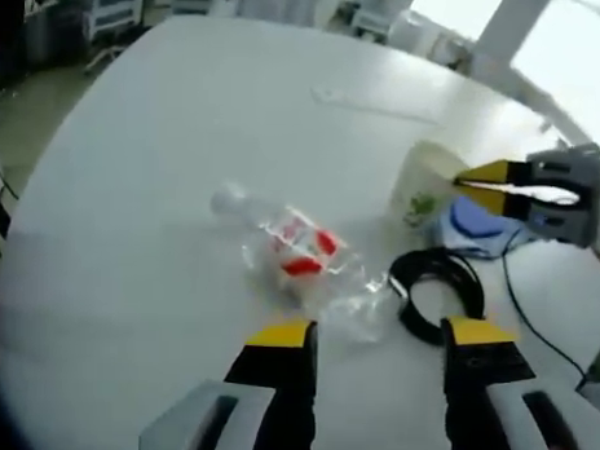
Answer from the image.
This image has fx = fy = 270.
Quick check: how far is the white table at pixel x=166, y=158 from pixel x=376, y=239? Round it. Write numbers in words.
twenty-six centimetres
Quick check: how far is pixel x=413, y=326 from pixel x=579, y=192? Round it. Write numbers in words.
nineteen centimetres
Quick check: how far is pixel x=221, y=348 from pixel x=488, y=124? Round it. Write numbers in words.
eighty-four centimetres
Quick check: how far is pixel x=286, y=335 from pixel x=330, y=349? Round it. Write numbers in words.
twelve centimetres
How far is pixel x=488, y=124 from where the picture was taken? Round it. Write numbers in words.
sixty-three centimetres
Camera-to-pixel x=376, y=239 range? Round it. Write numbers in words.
twenty-eight centimetres
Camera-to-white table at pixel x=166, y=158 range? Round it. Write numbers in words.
twenty-nine centimetres
